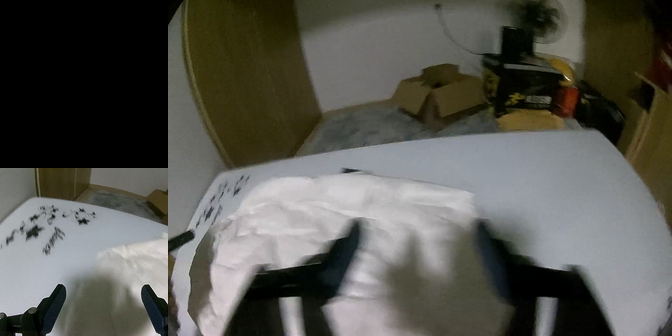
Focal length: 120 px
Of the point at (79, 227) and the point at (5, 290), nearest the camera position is the point at (5, 290).
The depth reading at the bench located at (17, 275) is 24cm.
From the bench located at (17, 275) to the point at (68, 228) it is 19cm.
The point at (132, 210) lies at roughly 110cm from the camera.
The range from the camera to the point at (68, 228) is 34cm.
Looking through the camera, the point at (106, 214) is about 39cm away.
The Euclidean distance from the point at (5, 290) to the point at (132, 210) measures 122cm.
